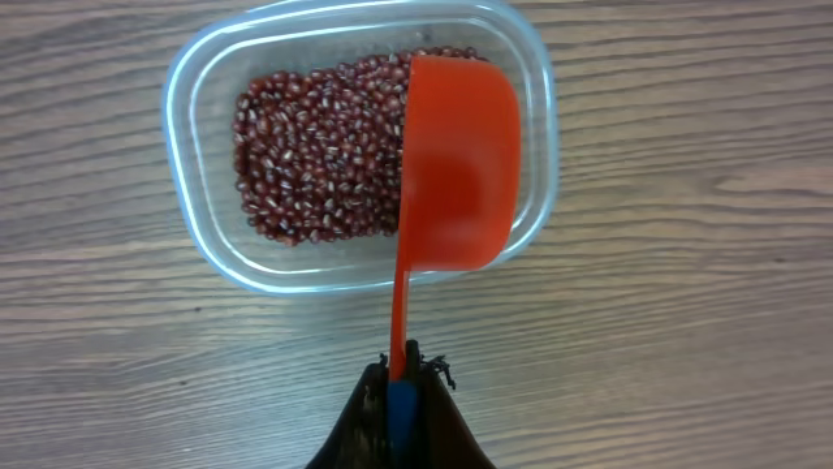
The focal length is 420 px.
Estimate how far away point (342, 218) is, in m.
0.222
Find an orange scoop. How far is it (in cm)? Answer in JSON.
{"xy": [461, 156], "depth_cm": 9.9}
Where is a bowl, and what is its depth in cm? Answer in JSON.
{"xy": [296, 34], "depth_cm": 16.8}
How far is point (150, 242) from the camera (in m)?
0.243
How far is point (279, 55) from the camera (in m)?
0.216
